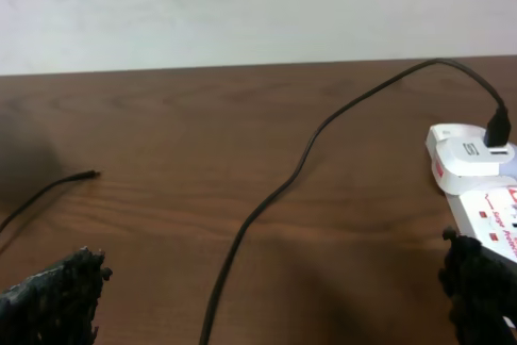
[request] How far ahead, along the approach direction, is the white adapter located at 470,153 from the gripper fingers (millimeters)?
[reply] 191mm
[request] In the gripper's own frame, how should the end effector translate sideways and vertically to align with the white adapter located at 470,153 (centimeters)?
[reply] 17.3cm to the right, 5.0cm down
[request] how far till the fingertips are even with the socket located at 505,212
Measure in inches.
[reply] 6.4in
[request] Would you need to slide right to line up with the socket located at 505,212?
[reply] yes
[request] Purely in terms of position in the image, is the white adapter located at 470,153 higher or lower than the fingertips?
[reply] higher
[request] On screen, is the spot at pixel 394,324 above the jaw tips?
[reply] no
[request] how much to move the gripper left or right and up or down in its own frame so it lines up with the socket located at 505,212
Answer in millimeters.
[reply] 196mm to the right, 89mm down
